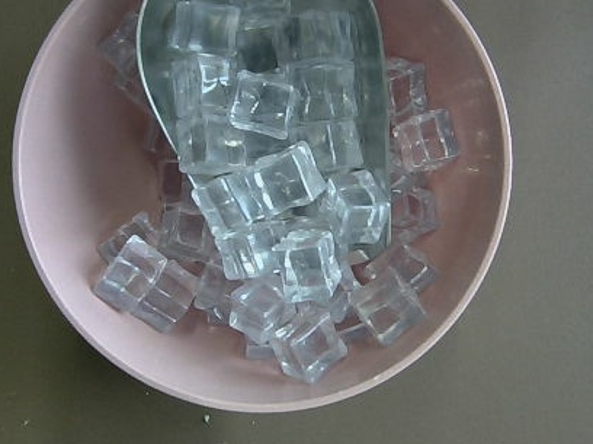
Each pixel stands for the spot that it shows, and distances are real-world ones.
The Euclidean distance from the spot at (577,408) to the spot at (167,366) measures 0.224 meters.
Relative to the camera, the spot at (582,327) is deeper than the spot at (182,105) by 0.082 meters.
The scene depth at the spot at (577,408) is 0.362 meters.
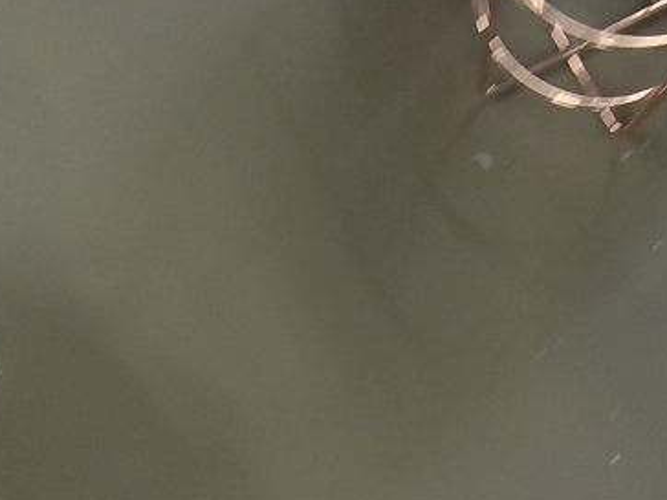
The Euclidean distance from the spot at (462,198) to the spot at (213,116) measures 0.115 meters.
The scene depth at the spot at (44,151) is 0.388 meters.
